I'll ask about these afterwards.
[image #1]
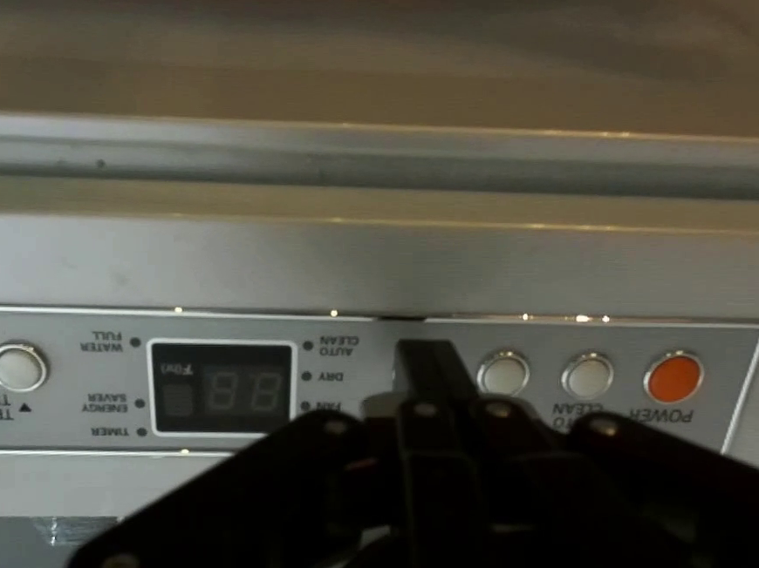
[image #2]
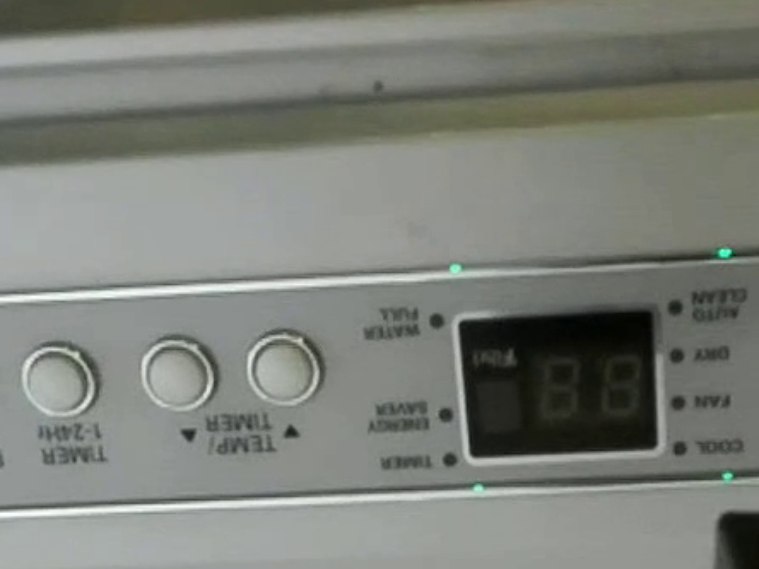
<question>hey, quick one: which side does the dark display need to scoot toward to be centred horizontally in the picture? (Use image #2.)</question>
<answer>Left</answer>
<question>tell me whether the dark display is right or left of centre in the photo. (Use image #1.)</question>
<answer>Left</answer>
